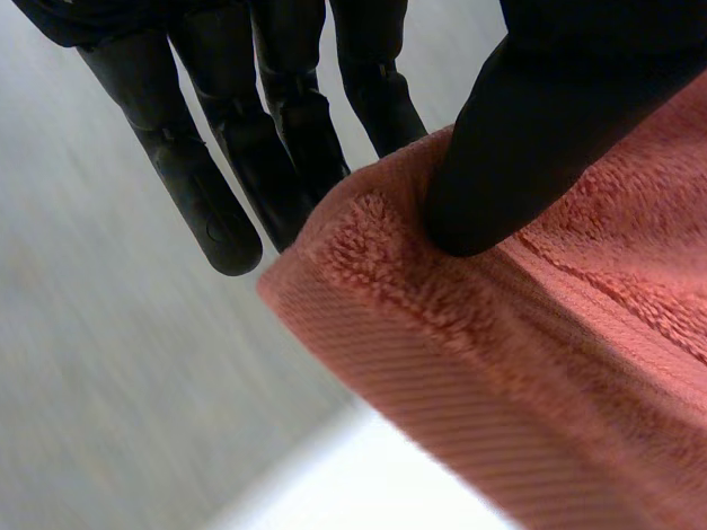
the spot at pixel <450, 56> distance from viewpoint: 813 mm
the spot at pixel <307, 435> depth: 617 mm
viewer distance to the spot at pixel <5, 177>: 529 mm
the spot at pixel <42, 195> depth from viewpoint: 541 mm
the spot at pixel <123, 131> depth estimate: 587 mm
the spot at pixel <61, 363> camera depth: 523 mm
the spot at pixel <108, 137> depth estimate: 580 mm
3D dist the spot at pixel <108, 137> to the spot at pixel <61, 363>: 294 mm
